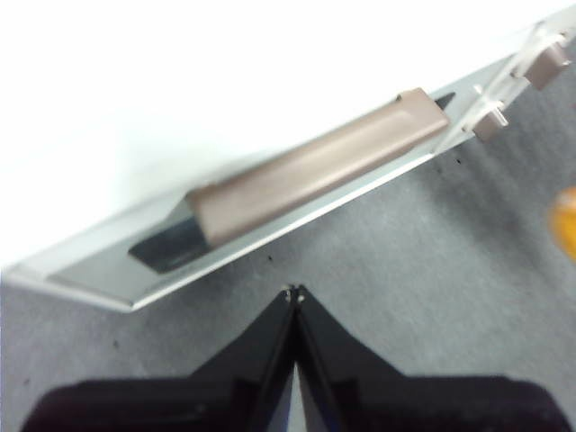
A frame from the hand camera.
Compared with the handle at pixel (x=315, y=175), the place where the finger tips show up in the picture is lower.
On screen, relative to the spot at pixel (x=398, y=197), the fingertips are lower.
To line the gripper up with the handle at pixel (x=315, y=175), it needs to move 0.3in right.
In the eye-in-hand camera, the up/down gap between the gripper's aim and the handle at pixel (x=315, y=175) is 0.8in up.
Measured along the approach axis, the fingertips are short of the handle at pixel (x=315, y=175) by 3.3in.
